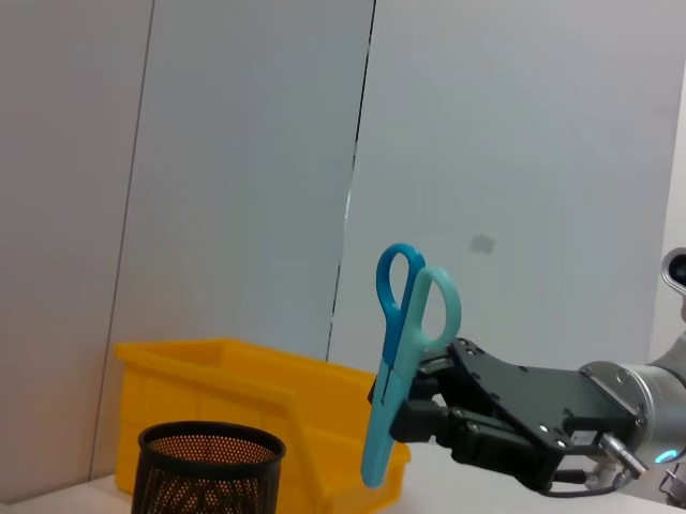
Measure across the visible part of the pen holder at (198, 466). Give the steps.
Physical span ≈ 7.6 cm
Edge pixels: (137, 467), (279, 467)
Span in pixels = 279 - 137 = 142 px
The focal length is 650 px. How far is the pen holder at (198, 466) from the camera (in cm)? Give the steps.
Distance from the camera = focal length × physical span / span in pixels = 650 × 7.6 / 142 = 34.8 cm
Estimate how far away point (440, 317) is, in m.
0.88
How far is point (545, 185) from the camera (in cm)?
82.9
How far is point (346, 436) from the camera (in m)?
0.58
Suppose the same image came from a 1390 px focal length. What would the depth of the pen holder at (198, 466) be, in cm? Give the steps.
Distance from the camera = focal length × physical span / span in pixels = 1390 × 7.6 / 142 = 74.4 cm
